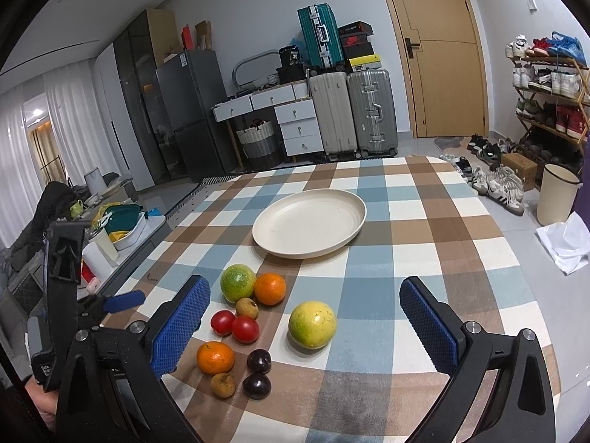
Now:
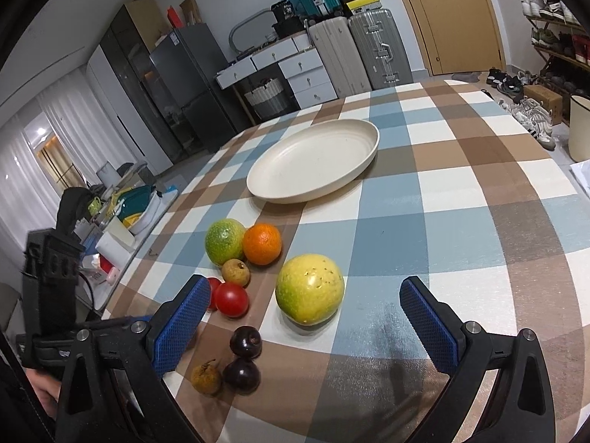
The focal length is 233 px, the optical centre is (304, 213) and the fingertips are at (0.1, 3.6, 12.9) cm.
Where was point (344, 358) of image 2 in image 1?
[335, 374]
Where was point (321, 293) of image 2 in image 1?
[325, 327]
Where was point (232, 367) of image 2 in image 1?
[249, 379]
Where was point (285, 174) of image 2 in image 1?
[284, 231]
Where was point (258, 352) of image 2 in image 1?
[269, 369]
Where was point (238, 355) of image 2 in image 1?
[254, 371]
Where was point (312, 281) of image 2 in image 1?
[318, 318]
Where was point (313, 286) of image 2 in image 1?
[319, 322]
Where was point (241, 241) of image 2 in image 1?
[253, 284]
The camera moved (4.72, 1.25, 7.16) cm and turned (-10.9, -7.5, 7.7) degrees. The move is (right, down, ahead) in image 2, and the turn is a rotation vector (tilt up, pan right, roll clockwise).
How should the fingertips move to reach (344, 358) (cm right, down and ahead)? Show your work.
In image 1: (335, 374)
Lens distortion: too large to triangulate
Estimated depth: about 13.8 cm
Right of the camera: about 2.8 cm
Down from the camera: about 10.2 cm
From the fingertips = (right, down, depth) - fingertips = (2.8, 10.2, 13.8) - (0.1, 3.6, 12.9) = (2.7, 6.6, 0.9) cm
Between the fingers? no
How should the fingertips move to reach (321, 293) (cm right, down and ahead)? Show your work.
In image 1: (325, 327)
Lens distortion: small
Corrected for the turn = (325, 327) rotated by (10.9, 7.5, -7.7) degrees = (365, 273)
Disparity in x = 365 - 321 = 44 px
Pixels from centre = 365 - 304 = 61 px
Depth = (focal length * move right - pixels from centre * move ahead) / disparity = (233 * 4.72 - 61 * 7.16) / 44 = (1099.76 - 436.76) / 44 = 663 / 44 = 15.1 cm
Right of the camera: about 1.2 cm
Down from the camera: about 5.4 cm
From the fingertips = (right, down, depth) - fingertips = (1.2, 5.4, 15.1) - (0.1, 3.6, 12.9) = (1.1, 1.8, 2.2) cm
Between the fingers? no
